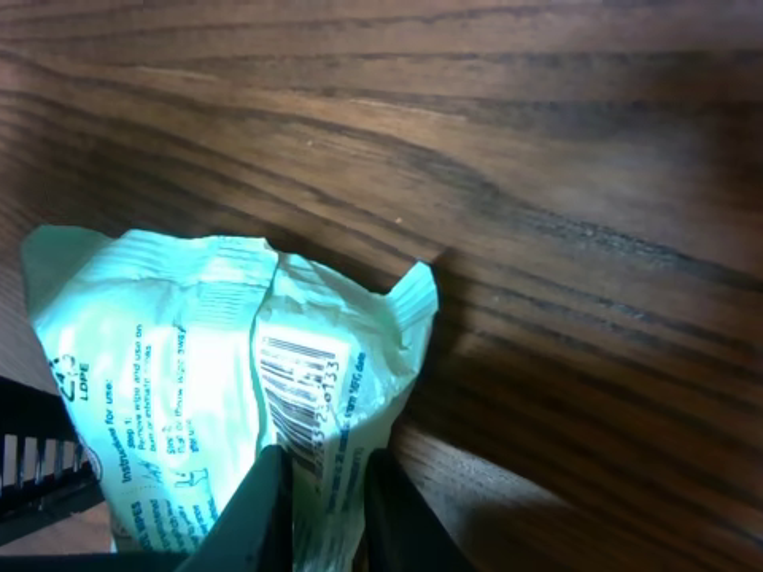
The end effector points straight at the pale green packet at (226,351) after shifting 21 mm left and 21 mm up.
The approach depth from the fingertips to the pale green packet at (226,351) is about 9 mm.
